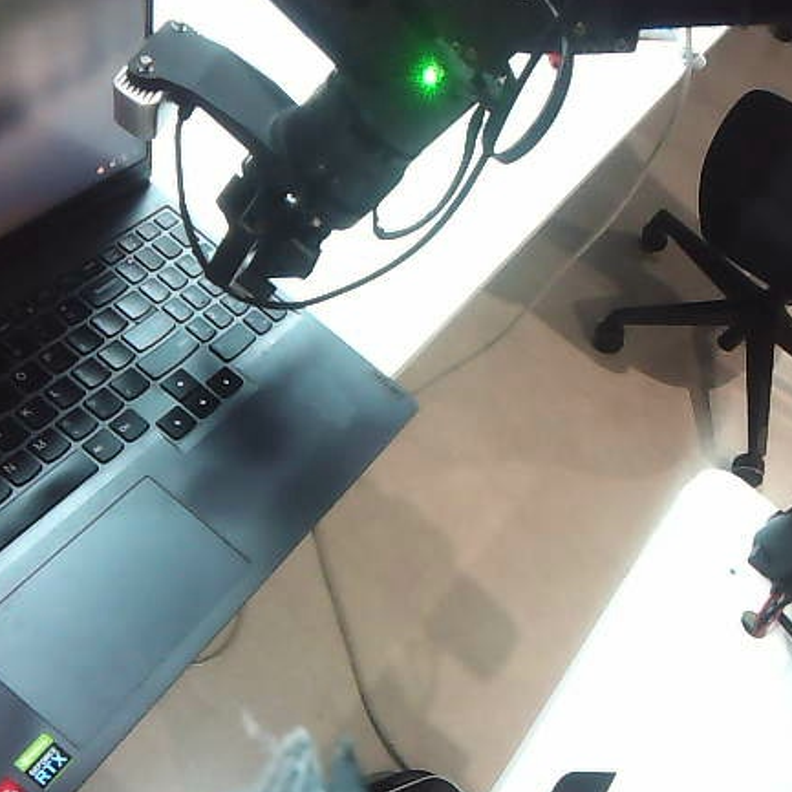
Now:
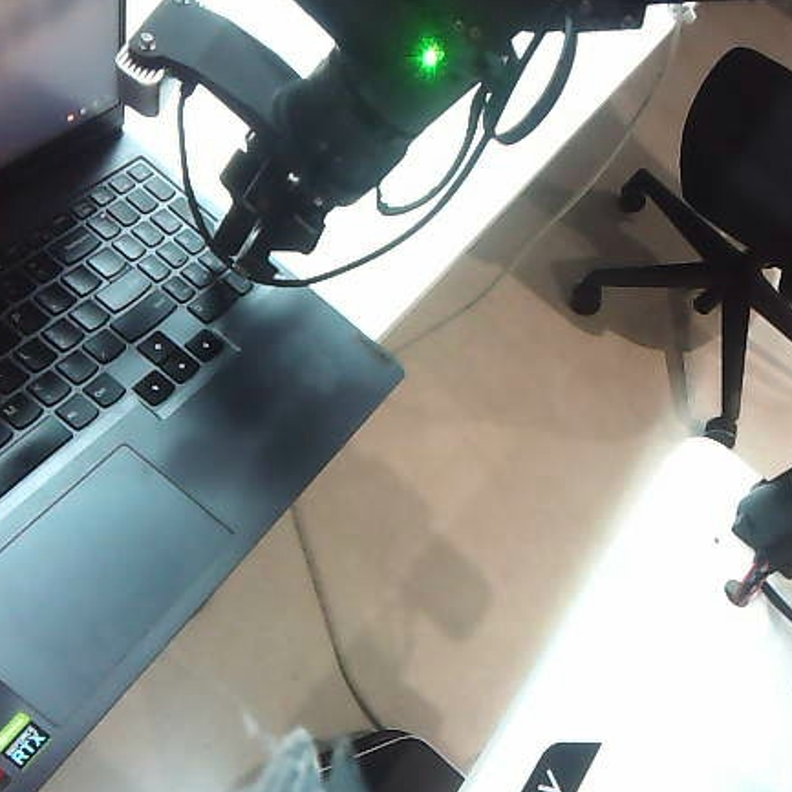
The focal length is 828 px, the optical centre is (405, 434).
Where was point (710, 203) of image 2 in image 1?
[730, 242]
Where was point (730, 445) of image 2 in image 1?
[757, 481]
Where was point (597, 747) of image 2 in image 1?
[612, 776]
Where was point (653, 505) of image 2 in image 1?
[667, 536]
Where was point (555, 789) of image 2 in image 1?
out of view
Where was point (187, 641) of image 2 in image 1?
[213, 679]
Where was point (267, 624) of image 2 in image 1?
[292, 663]
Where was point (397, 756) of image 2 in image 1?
out of view
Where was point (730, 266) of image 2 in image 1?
[753, 303]
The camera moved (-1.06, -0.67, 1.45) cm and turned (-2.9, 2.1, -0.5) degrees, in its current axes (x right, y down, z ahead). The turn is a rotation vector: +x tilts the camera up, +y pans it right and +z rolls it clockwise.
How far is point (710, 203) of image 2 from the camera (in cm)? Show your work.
In image 1: (730, 242)
Lens distortion: small
With the camera's turn undone = (730, 242) rotated by (2.9, -2.1, 0.5) degrees = (701, 203)
Disparity in x = 701 - 710 = -9 px, too small to triangulate
Depth by eye ≈ 150.3 cm
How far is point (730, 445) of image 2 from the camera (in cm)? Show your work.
In image 1: (757, 481)
Lens distortion: small
With the camera's turn undone = (757, 481) rotated by (2.9, -2.1, 0.5) degrees = (721, 442)
Disparity in x = 721 - 730 = -9 px, too small to triangulate
Depth by eye ≈ 167.0 cm
